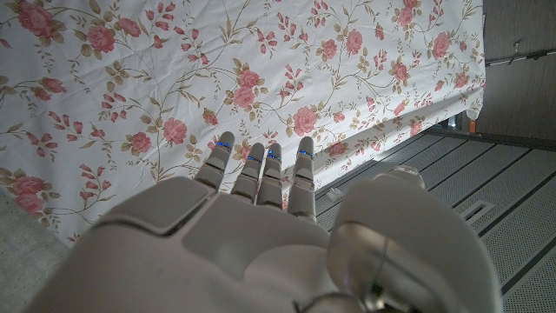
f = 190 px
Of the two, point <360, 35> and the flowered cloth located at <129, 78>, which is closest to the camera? the flowered cloth located at <129, 78>
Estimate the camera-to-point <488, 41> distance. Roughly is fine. 1412 mm
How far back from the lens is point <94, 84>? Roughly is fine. 454 mm
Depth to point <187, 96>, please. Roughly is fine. 519 mm
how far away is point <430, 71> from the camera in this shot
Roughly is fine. 736 mm
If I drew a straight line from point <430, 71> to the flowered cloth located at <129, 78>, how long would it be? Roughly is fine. 983 mm
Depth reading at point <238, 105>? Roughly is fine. 562 mm
